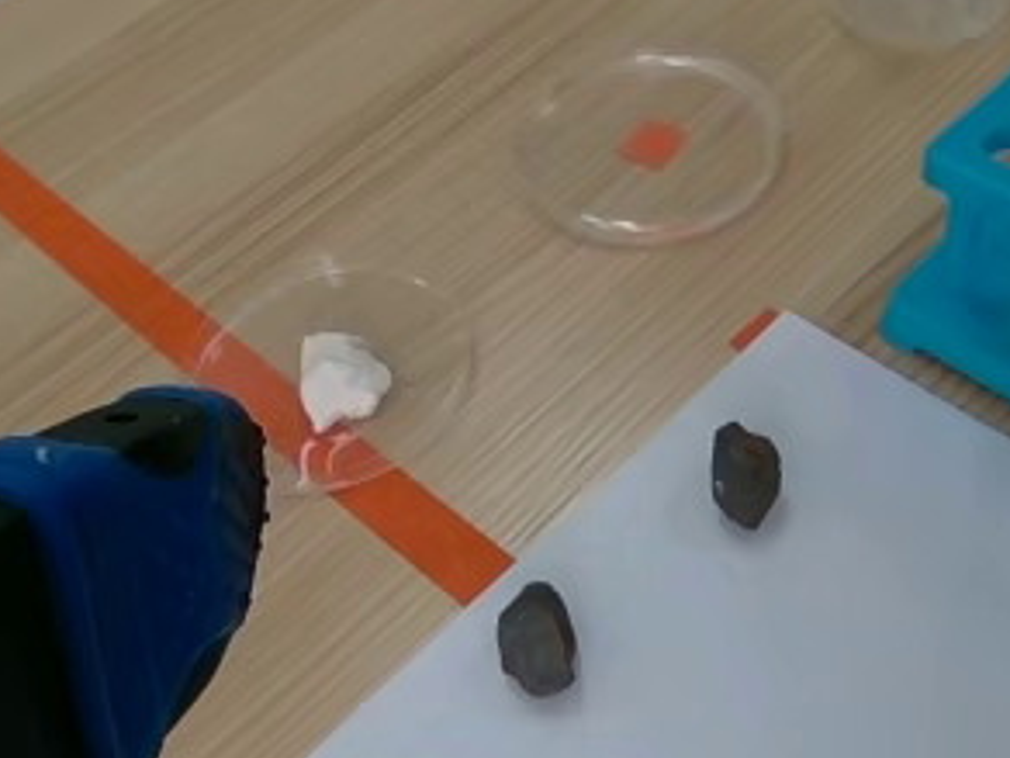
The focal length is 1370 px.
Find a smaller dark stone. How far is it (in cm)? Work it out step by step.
Pixel: (537, 648)
Endpoints: (537, 583), (537, 697)
Apparent span = 697 - 583 = 114 px
Real span: about 2.9 cm
Depth = focal length * real span / apparent span = 1370 * 2.9 / 114 = 34.9 cm
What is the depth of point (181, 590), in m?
0.110
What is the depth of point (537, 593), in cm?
35.0
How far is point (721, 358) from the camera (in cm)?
41.3
